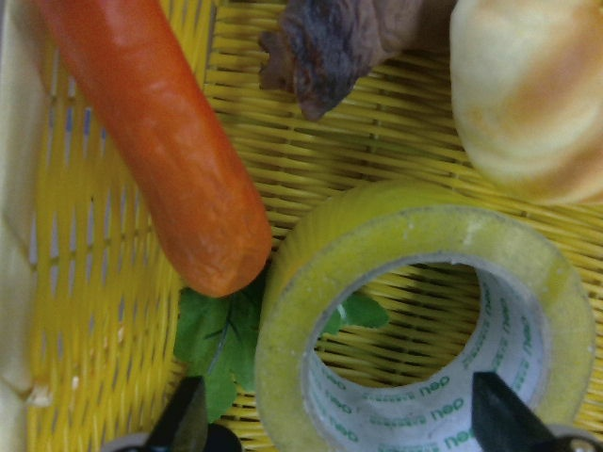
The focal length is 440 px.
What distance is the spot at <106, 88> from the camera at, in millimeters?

Close to 114 millimeters.

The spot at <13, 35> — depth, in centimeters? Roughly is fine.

I'd estimate 11 centimeters.

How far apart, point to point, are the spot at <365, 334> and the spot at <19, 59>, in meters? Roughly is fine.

Just about 0.16 meters.

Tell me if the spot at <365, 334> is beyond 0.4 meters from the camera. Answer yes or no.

No

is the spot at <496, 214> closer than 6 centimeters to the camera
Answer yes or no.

No

